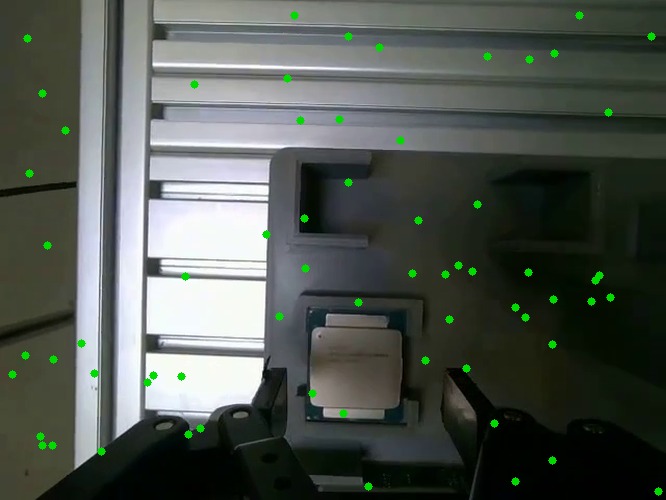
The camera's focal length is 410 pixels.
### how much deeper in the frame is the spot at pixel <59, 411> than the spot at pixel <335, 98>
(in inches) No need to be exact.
Roughly 34 inches

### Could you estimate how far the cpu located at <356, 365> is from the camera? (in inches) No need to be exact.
Roughly 7 inches

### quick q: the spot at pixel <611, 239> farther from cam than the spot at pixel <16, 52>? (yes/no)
No

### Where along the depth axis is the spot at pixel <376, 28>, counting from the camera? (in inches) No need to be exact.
Roughly 8 inches

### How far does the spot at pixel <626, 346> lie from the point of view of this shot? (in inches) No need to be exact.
Roughly 8 inches

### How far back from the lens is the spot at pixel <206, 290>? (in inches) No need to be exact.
Roughly 8 inches

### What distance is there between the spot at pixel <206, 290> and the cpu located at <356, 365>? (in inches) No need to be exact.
Roughly 3 inches

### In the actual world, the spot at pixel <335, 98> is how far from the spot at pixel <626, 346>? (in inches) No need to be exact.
Roughly 7 inches

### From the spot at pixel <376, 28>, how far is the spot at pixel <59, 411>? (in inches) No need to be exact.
Roughly 50 inches

